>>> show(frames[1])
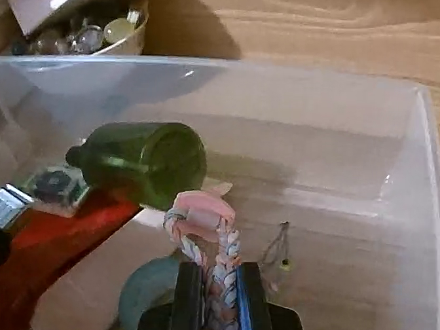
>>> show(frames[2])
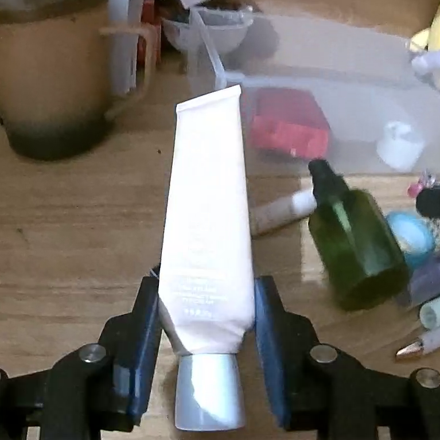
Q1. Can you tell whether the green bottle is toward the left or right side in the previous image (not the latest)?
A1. Left

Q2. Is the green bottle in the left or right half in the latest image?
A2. Right

